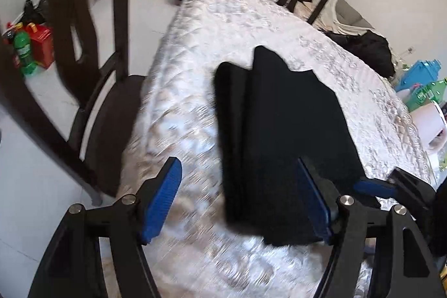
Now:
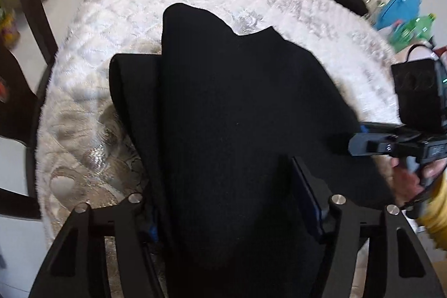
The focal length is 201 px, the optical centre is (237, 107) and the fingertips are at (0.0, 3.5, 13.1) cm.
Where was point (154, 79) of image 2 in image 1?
[244, 87]
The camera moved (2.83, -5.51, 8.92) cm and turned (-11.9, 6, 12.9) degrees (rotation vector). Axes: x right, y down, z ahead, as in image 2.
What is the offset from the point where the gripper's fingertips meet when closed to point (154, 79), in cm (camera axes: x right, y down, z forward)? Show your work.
Match in image 1: (244, 87)
Lens distortion: too large to triangulate
Depth by eye ≈ 11.4 cm
Right of the camera ≈ -5.1 cm
Down from the camera ≈ -1.7 cm
From the fingertips = (right, down, depth) - fingertips = (-5.1, -1.7, 11.4) - (0.0, 3.5, 13.1) = (-5.1, -5.2, -1.7) cm
If I closed now, would that point be between the fingertips? no
